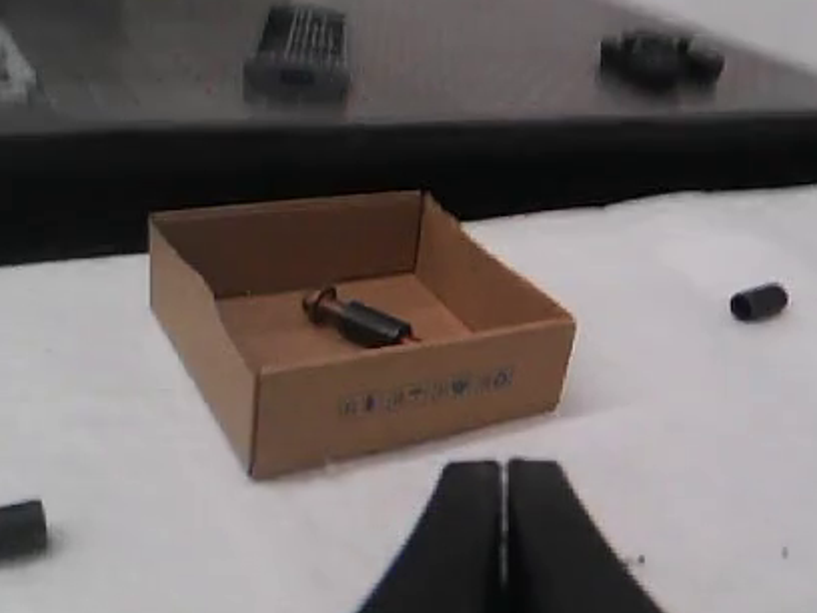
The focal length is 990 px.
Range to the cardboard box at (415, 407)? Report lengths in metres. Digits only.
0.403

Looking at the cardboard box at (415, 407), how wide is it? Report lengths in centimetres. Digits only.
17.8

